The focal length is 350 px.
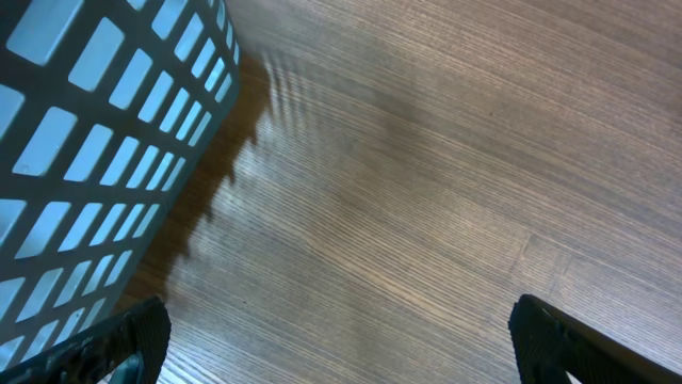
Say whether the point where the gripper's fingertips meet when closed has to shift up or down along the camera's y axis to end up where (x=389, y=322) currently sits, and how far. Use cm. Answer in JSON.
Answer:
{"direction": "down", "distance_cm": 7.0}

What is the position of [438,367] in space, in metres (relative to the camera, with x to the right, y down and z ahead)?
(0.076, 0.138, 0.272)

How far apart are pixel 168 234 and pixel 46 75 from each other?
0.197m

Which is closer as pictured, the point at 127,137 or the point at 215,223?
the point at 127,137

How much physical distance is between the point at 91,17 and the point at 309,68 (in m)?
0.199

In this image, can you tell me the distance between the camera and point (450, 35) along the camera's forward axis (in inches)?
11.87

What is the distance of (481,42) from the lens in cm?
30.0

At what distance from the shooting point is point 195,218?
28.7 centimetres

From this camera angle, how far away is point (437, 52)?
30.0 cm

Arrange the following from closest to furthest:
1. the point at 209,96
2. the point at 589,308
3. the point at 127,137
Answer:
the point at 127,137 < the point at 209,96 < the point at 589,308

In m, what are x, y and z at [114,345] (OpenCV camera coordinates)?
(-0.049, 0.032, 0.073)

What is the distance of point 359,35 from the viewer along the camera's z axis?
0.992 feet

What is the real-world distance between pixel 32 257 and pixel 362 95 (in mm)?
240

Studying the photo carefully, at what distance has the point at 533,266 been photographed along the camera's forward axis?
0.916ft

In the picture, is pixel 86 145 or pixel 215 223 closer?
pixel 86 145

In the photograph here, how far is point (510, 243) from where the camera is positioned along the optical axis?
0.281 meters

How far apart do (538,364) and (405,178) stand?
0.212 metres

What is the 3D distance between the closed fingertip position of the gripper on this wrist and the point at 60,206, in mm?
130

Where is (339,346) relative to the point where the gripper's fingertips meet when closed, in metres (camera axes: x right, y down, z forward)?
(-0.001, 0.088, 0.179)

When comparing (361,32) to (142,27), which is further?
(361,32)

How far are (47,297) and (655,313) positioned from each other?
1.349 ft

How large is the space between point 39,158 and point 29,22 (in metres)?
0.047

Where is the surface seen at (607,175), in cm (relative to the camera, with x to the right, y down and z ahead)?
(22.3, -1.5, 28.6)

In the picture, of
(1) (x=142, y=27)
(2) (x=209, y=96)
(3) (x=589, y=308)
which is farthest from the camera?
(3) (x=589, y=308)

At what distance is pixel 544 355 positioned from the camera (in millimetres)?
81

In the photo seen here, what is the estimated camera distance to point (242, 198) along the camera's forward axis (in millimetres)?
288

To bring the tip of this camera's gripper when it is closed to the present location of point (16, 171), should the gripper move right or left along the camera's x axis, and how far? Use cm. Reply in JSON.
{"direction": "left", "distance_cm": 10.8}
